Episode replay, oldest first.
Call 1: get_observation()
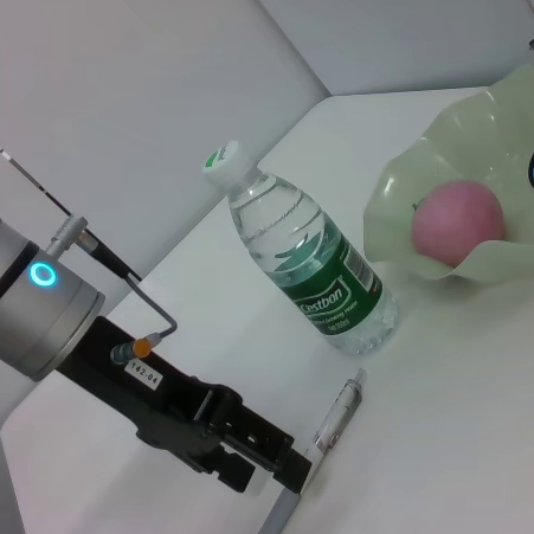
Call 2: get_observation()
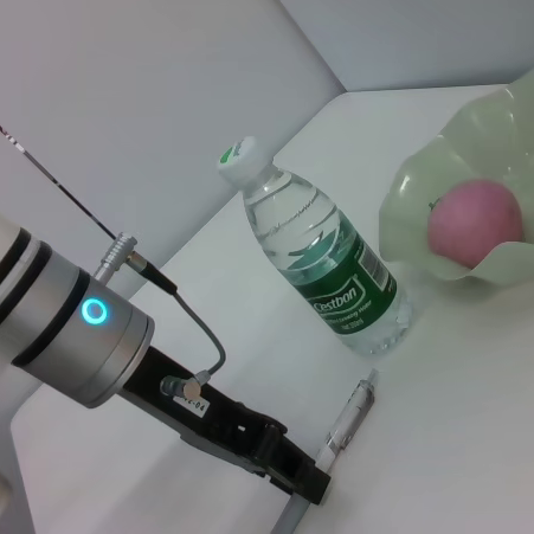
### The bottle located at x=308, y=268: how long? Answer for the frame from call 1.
about 7.1 inches

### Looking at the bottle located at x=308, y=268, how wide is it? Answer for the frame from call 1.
about 2.3 inches

